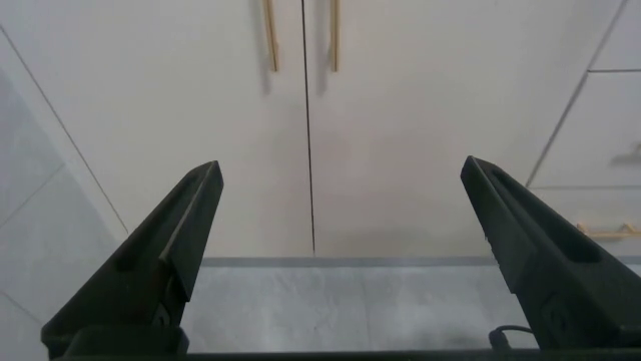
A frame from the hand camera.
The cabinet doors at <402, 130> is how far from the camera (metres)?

Approximately 0.526 m.

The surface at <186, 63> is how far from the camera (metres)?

Approximately 0.456 m.

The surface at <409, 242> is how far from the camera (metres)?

Approximately 0.714 m.

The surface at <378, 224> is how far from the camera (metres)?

Approximately 0.676 m.

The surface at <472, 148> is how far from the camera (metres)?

Approximately 0.547 m.

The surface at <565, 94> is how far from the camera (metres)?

Approximately 0.480 m.

